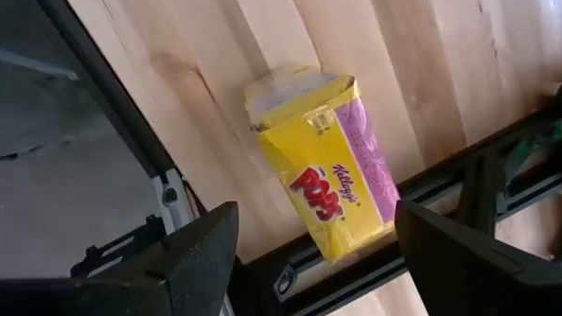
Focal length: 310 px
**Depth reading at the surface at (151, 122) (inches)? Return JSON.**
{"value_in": 8.7}

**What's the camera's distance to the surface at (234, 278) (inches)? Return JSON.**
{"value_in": 9.8}

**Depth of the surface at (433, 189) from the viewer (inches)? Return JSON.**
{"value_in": 10.0}

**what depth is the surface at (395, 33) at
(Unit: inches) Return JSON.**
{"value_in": 9.0}

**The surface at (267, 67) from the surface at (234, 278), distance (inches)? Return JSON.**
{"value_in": 6.6}

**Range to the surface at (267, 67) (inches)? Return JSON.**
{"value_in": 8.7}

